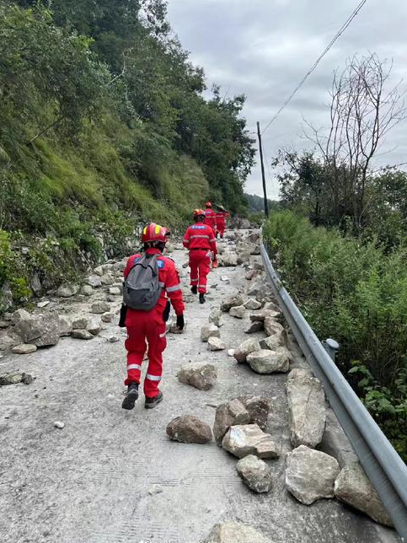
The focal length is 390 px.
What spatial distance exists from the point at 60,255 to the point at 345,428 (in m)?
6.94

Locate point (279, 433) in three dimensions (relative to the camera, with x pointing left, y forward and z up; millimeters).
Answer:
(-625, 3207, -1336)

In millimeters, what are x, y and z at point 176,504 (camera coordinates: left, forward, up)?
(170, 2452, -1469)

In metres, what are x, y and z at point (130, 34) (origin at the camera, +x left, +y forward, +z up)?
(5.20, 27.83, 16.75)

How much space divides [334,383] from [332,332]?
136 centimetres

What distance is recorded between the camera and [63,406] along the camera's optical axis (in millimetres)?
3672

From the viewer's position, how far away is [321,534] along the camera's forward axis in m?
2.19

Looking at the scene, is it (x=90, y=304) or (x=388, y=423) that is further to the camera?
(x=90, y=304)

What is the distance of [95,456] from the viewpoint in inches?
116

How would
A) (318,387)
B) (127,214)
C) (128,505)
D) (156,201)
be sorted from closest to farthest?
(128,505)
(318,387)
(127,214)
(156,201)

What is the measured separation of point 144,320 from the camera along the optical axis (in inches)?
147

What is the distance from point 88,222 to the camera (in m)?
11.0

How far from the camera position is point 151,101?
22584 mm

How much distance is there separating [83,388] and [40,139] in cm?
1042

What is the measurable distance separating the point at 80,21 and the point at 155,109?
5954 millimetres

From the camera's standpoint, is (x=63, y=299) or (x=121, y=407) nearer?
(x=121, y=407)

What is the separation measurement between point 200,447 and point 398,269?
317 cm

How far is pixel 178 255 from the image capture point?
1393 cm

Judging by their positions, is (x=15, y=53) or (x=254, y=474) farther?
(x=15, y=53)

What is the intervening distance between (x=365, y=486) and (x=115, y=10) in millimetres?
32436

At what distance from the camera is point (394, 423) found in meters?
2.72

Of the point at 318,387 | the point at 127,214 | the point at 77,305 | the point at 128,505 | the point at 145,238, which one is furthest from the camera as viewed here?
the point at 127,214

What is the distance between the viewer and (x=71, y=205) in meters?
11.2
